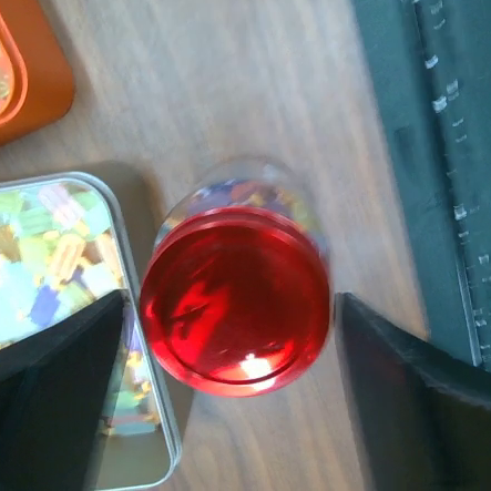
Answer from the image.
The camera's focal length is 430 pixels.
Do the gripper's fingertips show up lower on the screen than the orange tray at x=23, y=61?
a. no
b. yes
b
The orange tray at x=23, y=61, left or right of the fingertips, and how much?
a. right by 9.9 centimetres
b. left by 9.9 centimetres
b
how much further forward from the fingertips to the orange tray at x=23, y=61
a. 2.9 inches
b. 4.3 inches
b
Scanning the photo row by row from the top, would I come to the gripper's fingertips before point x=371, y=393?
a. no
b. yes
b
